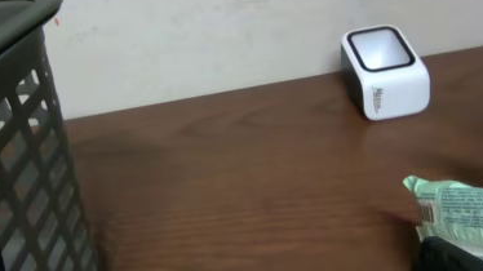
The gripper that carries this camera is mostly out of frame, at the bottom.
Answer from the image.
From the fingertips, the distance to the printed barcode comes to 0.262 m.
